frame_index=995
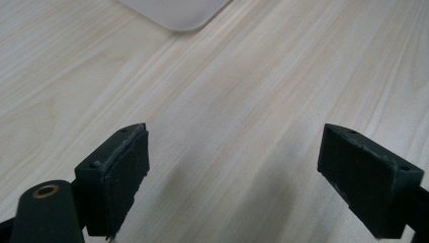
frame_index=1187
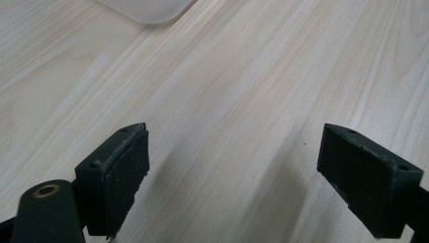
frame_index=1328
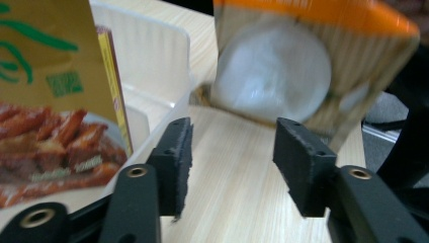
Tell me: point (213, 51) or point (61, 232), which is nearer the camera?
point (61, 232)
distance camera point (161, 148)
77 millimeters
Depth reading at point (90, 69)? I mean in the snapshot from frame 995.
152 millimeters
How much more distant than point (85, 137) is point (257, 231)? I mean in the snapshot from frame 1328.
37 millimeters
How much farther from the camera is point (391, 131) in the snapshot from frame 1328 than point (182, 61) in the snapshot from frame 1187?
1014 millimeters
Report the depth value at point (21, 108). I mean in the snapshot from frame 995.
140 millimeters
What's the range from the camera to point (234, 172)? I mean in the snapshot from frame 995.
122 millimeters
